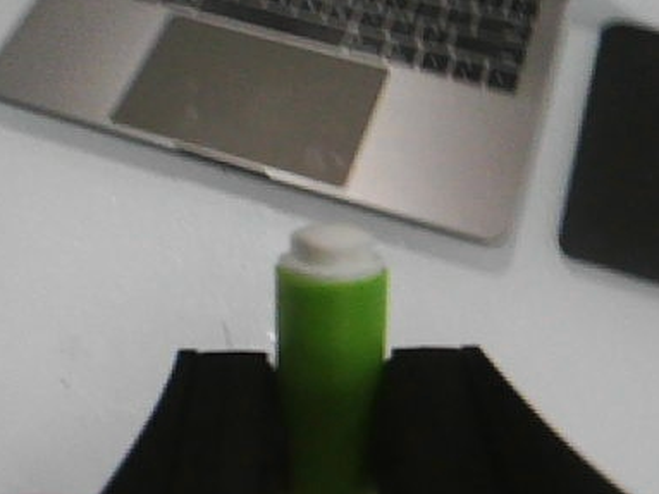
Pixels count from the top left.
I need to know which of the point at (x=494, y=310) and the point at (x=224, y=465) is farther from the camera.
the point at (x=494, y=310)
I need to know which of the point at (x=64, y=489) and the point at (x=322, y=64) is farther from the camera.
the point at (x=322, y=64)
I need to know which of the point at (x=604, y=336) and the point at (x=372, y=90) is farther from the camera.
the point at (x=372, y=90)
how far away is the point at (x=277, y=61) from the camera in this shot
0.477 metres
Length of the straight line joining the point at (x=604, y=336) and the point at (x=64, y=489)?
0.249 metres
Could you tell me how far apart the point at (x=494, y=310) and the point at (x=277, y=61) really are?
0.187 metres
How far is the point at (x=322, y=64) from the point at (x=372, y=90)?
0.034 metres
